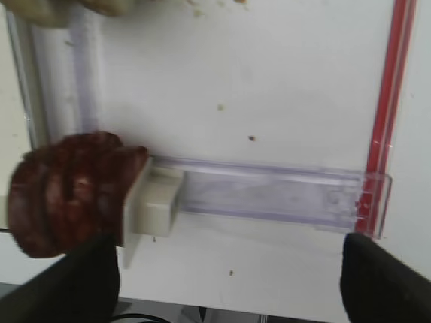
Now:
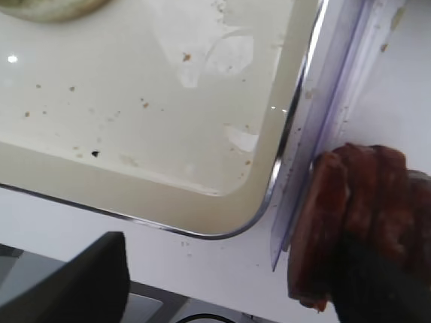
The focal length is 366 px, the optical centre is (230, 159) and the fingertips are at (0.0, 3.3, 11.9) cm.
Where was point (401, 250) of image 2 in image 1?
[76, 204]
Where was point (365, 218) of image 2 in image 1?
[58, 186]
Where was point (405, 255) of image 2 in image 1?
[80, 208]
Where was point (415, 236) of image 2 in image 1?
[94, 192]
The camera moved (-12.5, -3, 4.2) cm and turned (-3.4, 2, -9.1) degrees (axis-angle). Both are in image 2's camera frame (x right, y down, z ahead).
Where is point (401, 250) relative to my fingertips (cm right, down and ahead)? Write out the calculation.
Match in image 1: (76, 204)
Lens distortion: small
Corrected for the turn = (76, 204) rotated by (3.4, -2, 9.1) degrees = (58, 157)
Disparity in x = 58 − 401 = -343 px
Pixels from centre = 58 − 230 = -172 px
Depth = (focal length × move right − pixels from centre × move ahead) ÷ disparity = (366 × (-12.5) − (-172) × 4.2) ÷ (-343) = (-4575 − (-722.4)) ÷ (-343) = -3852.6 ÷ (-343) = 11.2 cm
Right of the camera = (x − centre x) × depth ÷ focal length = (401 − 230) × 11.2 ÷ 366 = 5.2 cm
Down from the camera = (y − centre y) × depth ÷ focal length = (250 − 159) × 11.2 ÷ 366 = 2.8 cm
From the fingertips = (right, down, depth) − fingertips = (5.2, 2.8, 11.2) − (0.0, 3.3, 11.9) = (5.2, -0.5, -0.7) cm
If I closed now, would that point be between the fingertips? no
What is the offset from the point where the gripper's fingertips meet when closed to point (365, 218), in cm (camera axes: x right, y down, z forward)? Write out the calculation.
Match in image 1: (58, 186)
Lens distortion: small
Corrected for the turn = (58, 186) rotated by (3.4, -2, 9.1) degrees = (42, 136)
Disparity in x = 42 − 365 = -323 px
Pixels from centre = 42 − 230 = -188 px
Depth = (focal length × move right − pixels from centre × move ahead) ÷ disparity = (366 × (-12.5) − (-188) × 4.2) ÷ (-323) = (-4575 − (-789.6)) ÷ (-323) = -3785.4 ÷ (-323) = 11.7 cm
Right of the camera = (x − centre x) × depth ÷ focal length = (365 − 230) × 11.7 ÷ 366 = 4.3 cm
Down from the camera = (y − centre y) × depth ÷ focal length = (218 − 159) × 11.7 ÷ 366 = 1.9 cm
From the fingertips = (right, down, depth) − fingertips = (4.3, 1.9, 11.7) − (0.0, 3.3, 11.9) = (4.3, -1.4, -0.2) cm
If I closed now, would that point be between the fingertips? maybe
